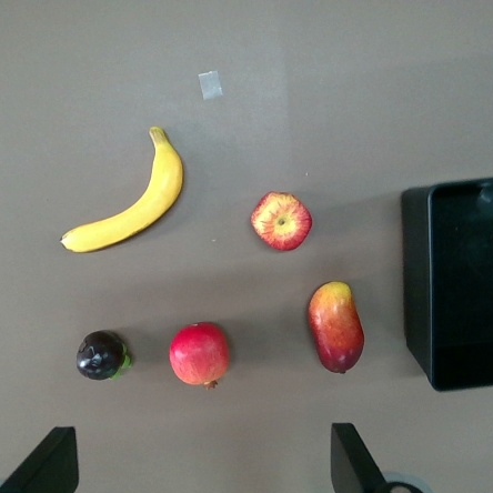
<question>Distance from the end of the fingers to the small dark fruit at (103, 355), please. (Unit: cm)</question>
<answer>41.6</answer>
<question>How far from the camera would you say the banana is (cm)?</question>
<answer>52.9</answer>
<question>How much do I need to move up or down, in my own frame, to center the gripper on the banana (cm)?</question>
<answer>up by 7.6</answer>
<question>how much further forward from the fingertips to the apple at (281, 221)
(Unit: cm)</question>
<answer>34.4</answer>
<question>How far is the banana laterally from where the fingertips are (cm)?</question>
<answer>left by 15.4</answer>
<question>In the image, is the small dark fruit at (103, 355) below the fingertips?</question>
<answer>no</answer>
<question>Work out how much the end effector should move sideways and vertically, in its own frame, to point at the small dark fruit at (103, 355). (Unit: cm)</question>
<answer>left by 15.7, down by 7.9</answer>
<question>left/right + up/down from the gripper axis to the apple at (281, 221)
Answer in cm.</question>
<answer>right by 6.4, up by 9.0</answer>
